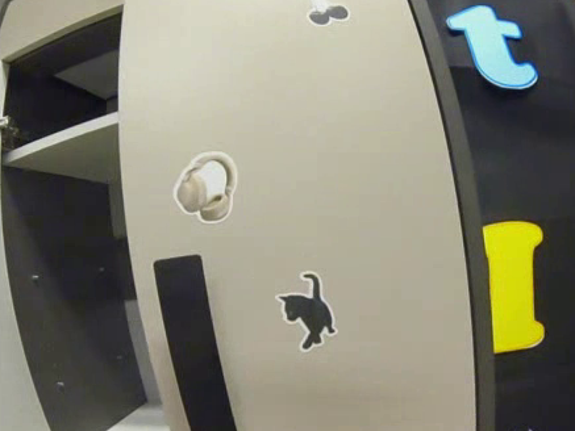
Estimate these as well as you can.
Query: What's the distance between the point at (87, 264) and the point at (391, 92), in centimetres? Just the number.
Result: 50.7
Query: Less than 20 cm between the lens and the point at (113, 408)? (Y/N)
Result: N
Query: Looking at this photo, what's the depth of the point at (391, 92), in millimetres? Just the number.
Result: 346
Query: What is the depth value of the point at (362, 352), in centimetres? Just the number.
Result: 31.5
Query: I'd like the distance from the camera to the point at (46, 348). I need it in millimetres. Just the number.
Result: 449
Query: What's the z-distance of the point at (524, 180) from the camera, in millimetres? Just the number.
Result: 870
